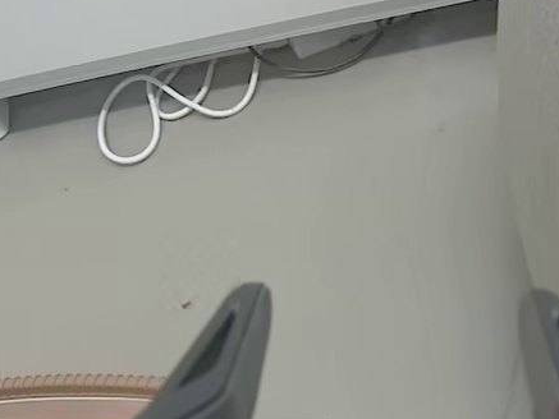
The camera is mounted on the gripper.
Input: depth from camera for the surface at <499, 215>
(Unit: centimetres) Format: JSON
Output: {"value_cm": 54}
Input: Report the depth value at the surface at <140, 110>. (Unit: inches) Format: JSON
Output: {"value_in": 32}
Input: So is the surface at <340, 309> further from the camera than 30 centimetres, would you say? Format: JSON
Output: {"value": true}
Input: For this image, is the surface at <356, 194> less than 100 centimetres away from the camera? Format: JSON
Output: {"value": true}
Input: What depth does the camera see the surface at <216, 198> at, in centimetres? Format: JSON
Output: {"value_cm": 67}
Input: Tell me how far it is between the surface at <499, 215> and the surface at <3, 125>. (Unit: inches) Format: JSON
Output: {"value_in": 25}
